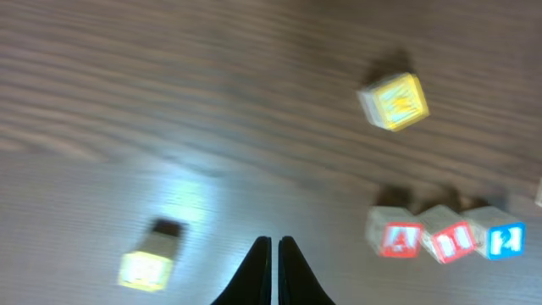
the depth at the spot at (159, 72)?
Options: 11.7 centimetres | 6.7 centimetres | 20.5 centimetres | 3.8 centimetres
20.5 centimetres

the depth at the spot at (220, 61)?
Options: 11.2 centimetres | 3.3 centimetres | 20.5 centimetres | 6.1 centimetres
20.5 centimetres

the depth at the spot at (434, 230)?
Options: 10.4 centimetres | 21.8 centimetres | 15.1 centimetres
21.8 centimetres

the depth at the spot at (451, 202)?
Options: 37.1 centimetres | 24.2 centimetres
24.2 centimetres

the depth at the spot at (64, 22)?
Options: 19.4 centimetres | 9.4 centimetres
19.4 centimetres

the depth at the spot at (113, 270)?
Options: 14.9 centimetres | 39.6 centimetres | 24.3 centimetres
24.3 centimetres

